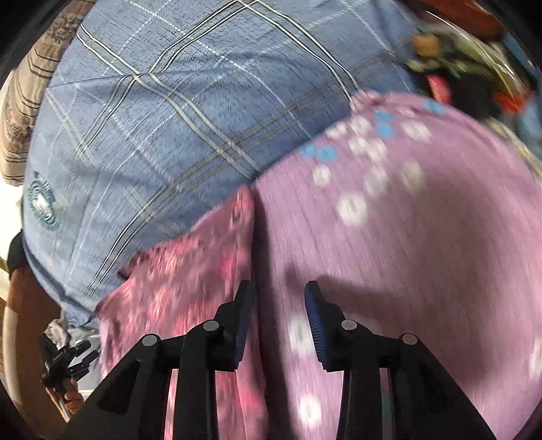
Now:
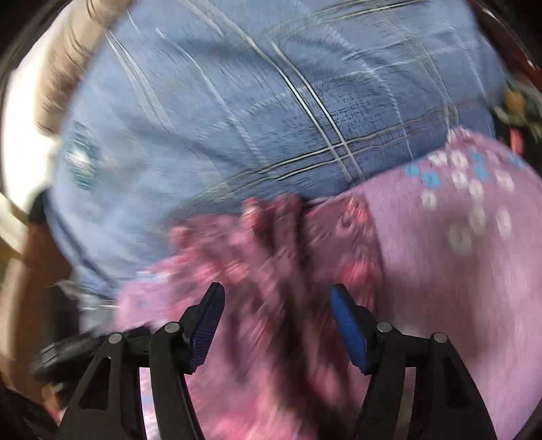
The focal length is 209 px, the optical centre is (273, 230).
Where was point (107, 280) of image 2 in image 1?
[87, 311]
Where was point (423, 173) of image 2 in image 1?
[319, 149]
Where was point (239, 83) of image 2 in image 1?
[137, 116]
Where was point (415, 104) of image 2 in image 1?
[297, 83]
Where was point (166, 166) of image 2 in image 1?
[103, 198]
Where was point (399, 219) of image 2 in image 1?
[286, 203]
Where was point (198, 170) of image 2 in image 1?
[126, 197]
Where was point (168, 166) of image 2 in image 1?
[105, 198]
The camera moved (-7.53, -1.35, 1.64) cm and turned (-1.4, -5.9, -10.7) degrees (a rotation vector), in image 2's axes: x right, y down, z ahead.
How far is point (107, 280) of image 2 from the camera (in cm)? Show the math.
In image 1: (87, 311)
Lens distortion: too large to triangulate
Depth by eye ≈ 45.4 cm
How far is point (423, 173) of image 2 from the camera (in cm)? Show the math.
In image 1: (319, 149)
Lens distortion: too large to triangulate
Depth by eye ≈ 16.2 cm
